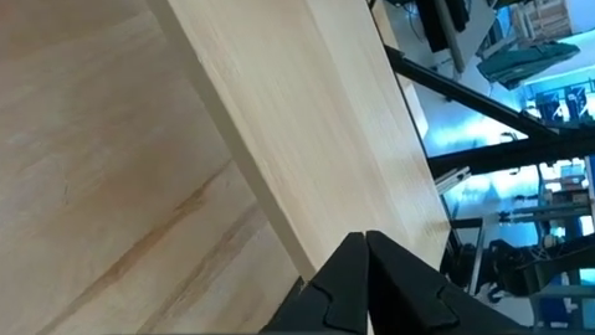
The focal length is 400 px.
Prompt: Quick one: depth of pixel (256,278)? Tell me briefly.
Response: From the lens, pixel (256,278) is about 0.380 m away.

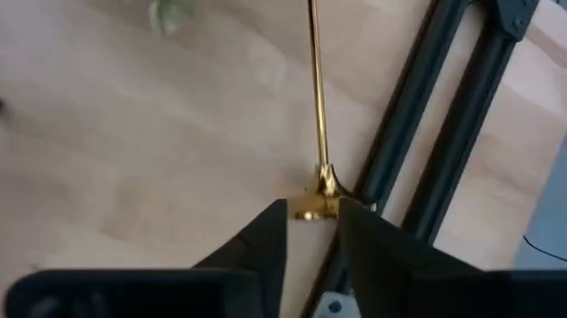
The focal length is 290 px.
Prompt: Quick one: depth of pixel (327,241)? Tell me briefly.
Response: From the lens, pixel (327,241) is about 0.236 m away.

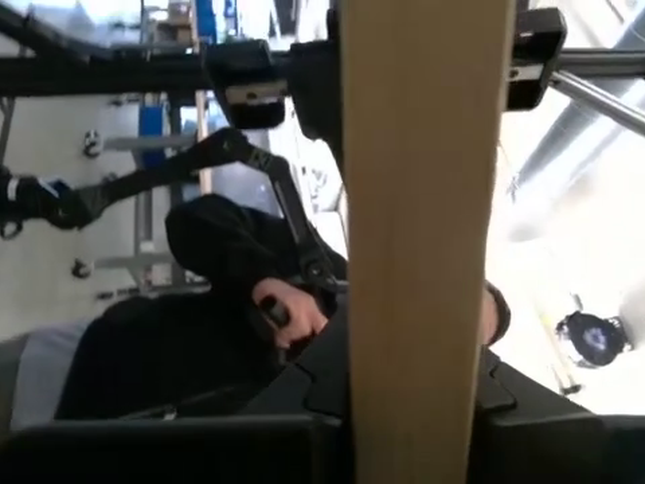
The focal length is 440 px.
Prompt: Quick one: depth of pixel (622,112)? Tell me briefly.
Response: From the lens, pixel (622,112) is about 0.556 m away.

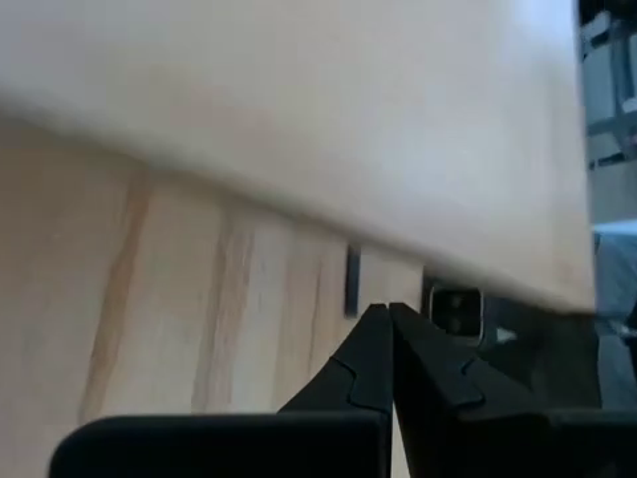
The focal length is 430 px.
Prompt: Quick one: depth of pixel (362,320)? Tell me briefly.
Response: From the lens, pixel (362,320) is about 0.093 m away.

